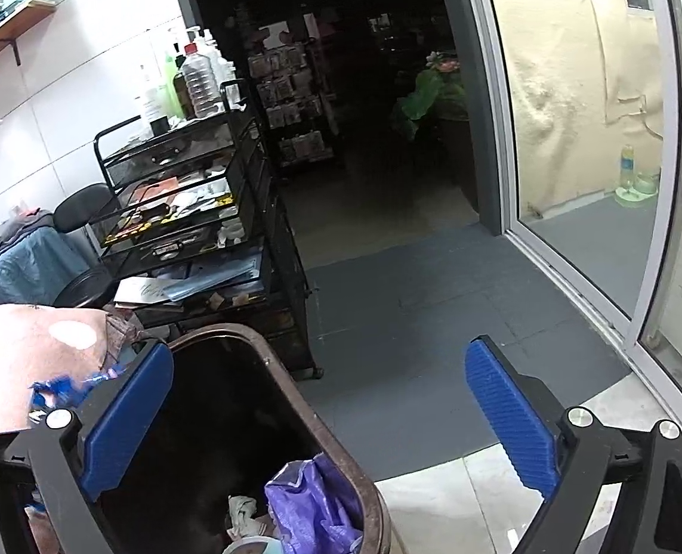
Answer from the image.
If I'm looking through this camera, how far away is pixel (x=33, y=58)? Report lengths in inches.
roughly 33.8 inches
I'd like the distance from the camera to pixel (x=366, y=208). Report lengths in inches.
roughly 86.6 inches
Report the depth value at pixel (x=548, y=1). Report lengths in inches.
roughly 38.9 inches
